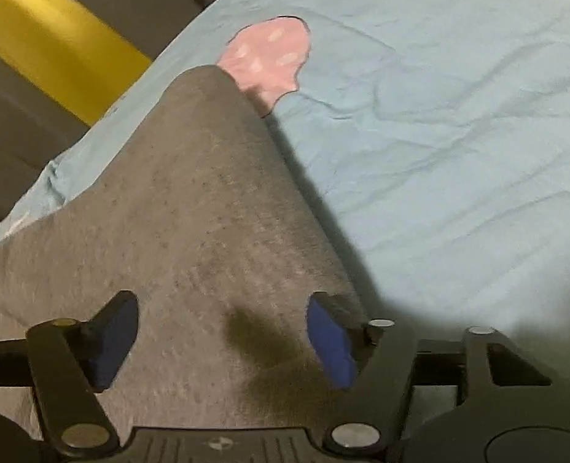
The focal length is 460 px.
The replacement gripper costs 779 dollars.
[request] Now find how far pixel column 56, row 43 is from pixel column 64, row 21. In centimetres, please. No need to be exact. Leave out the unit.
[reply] 7
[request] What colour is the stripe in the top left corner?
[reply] yellow
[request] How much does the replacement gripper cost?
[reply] The replacement gripper costs 779 dollars.
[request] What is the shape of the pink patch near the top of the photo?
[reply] irregular, rounded blob
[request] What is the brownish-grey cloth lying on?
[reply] The brownish-grey cloth is lying on a light-blue sheet.
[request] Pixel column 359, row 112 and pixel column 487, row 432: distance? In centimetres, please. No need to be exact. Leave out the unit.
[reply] 23
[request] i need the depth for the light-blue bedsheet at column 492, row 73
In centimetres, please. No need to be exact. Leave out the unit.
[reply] 21
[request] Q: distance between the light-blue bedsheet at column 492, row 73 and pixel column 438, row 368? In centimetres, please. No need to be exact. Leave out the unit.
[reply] 18
